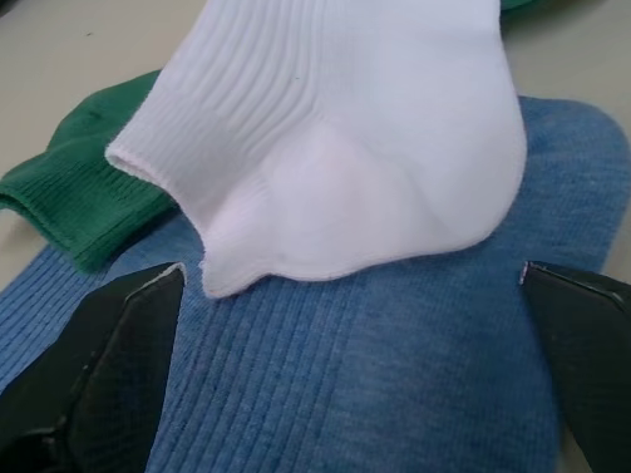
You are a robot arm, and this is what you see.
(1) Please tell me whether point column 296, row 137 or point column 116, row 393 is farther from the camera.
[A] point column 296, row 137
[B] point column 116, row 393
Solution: [A] point column 296, row 137
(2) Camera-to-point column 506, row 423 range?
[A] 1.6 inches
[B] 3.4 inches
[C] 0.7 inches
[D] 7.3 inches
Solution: [B] 3.4 inches
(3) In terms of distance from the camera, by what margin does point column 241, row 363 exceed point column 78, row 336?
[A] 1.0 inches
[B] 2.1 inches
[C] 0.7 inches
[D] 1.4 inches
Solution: [D] 1.4 inches
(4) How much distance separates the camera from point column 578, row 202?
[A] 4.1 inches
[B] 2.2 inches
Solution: [A] 4.1 inches
